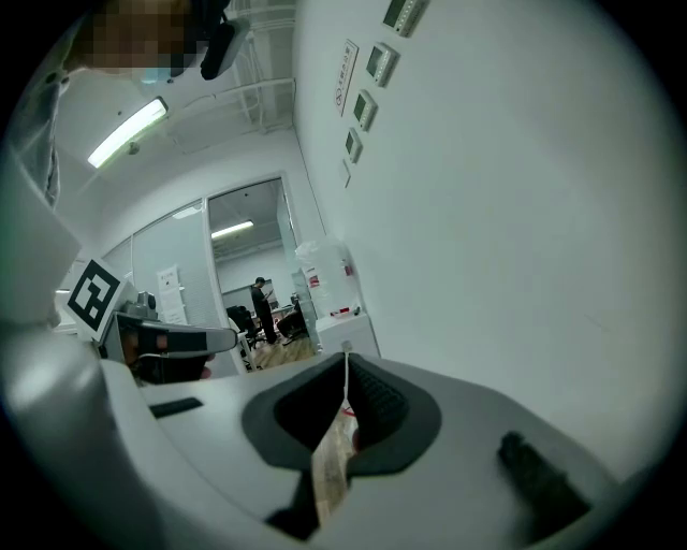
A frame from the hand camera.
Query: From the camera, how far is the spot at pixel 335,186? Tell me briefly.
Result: From where the picture was taken, the spot at pixel 335,186 is about 30.7 in away.
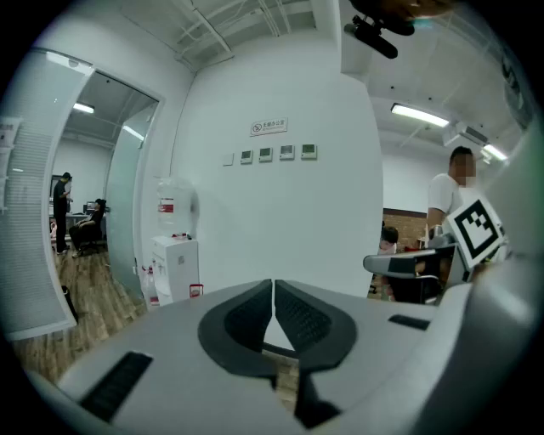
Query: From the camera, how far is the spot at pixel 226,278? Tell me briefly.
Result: From where the picture was taken, the spot at pixel 226,278 is about 34.4 in away.
